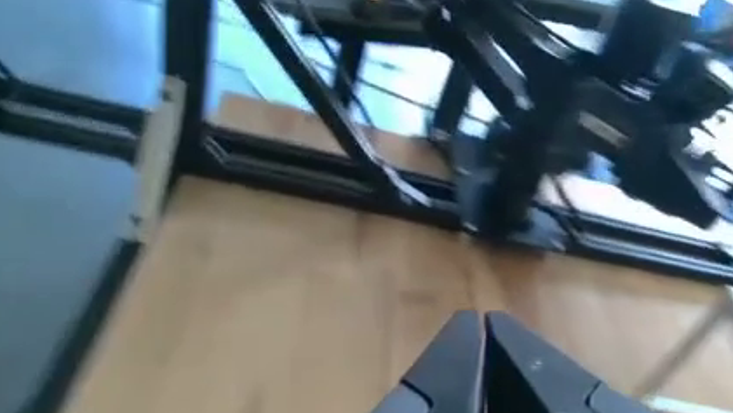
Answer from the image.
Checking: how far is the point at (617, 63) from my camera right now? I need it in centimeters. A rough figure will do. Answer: 47
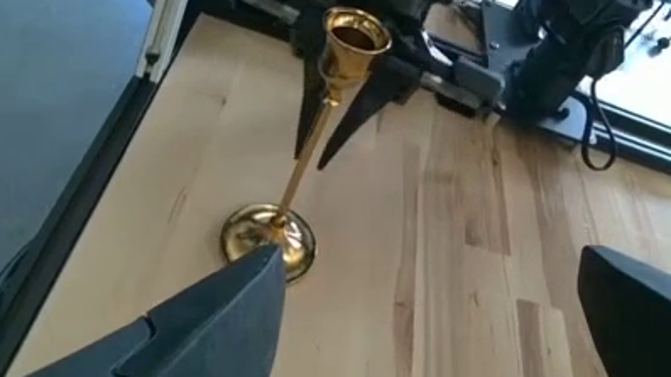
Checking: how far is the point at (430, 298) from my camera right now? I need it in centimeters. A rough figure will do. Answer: 41
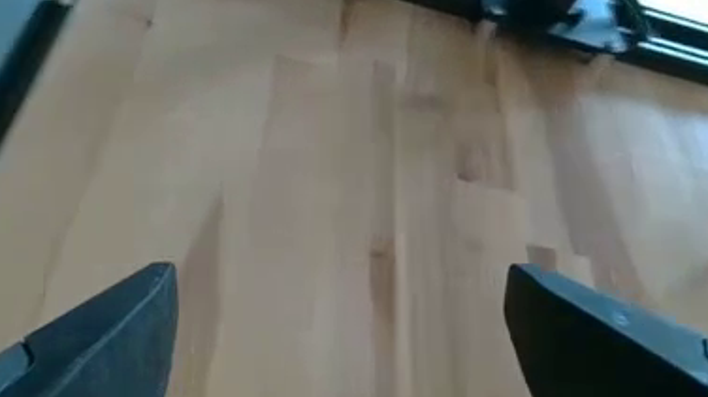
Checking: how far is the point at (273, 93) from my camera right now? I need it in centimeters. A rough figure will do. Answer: 41
